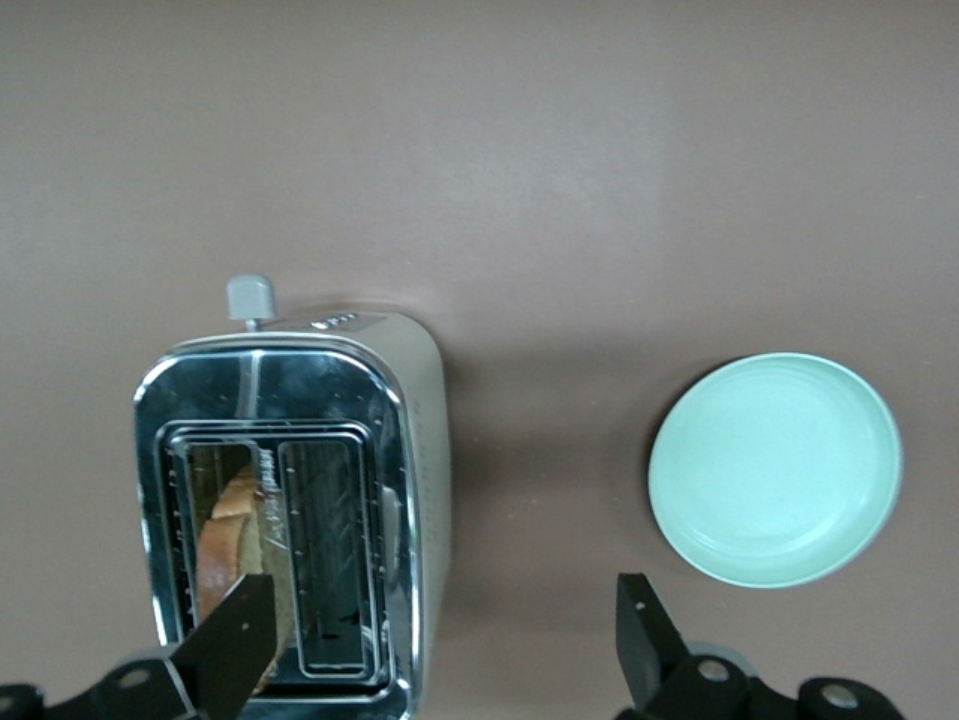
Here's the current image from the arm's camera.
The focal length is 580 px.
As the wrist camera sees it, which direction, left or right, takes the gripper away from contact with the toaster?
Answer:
right
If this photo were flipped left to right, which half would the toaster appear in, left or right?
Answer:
right
